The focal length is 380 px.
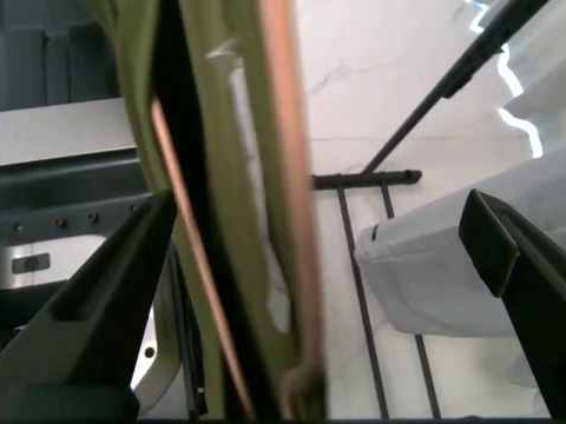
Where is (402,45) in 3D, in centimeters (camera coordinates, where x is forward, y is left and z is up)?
(136.1, -43.6, 60.7)

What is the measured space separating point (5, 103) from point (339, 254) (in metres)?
0.89

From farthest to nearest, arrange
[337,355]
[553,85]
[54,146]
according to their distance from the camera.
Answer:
[553,85] > [337,355] > [54,146]

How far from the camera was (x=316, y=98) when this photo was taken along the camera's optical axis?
4.039 feet

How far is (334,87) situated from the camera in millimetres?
1254

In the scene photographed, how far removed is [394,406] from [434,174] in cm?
70.8

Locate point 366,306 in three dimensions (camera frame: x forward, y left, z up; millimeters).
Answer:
(1052, -232, -263)

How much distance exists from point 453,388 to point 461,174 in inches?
25.95

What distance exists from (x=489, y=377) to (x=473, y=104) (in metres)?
0.91

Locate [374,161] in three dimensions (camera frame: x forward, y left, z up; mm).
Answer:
(1025, -248, 137)

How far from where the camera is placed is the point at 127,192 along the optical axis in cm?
32.9

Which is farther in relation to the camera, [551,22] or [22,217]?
[551,22]

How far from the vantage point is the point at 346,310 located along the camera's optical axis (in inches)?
41.04

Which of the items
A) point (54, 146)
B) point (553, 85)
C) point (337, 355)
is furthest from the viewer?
point (553, 85)

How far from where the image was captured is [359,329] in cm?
103.2

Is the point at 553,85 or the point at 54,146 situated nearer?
the point at 54,146

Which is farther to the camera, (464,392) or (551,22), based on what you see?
(551,22)

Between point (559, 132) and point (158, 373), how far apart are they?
4.833 feet

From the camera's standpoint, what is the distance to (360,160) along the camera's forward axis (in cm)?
118.9

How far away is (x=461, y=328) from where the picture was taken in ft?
2.04

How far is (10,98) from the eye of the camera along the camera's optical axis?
321 mm

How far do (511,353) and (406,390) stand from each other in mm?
348

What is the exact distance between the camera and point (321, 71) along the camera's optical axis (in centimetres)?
126.6
